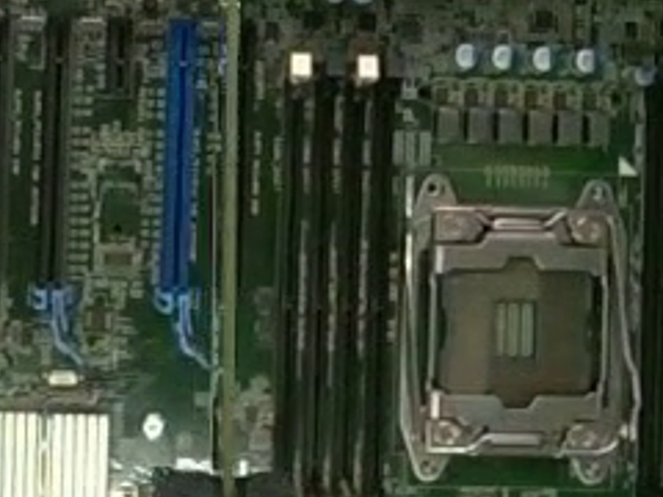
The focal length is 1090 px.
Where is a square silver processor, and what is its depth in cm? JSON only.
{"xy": [515, 307], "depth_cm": 36.7}
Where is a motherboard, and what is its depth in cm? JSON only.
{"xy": [360, 191], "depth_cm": 36.8}
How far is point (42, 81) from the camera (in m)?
0.368
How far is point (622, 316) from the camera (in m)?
0.366
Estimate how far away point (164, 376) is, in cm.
36.6
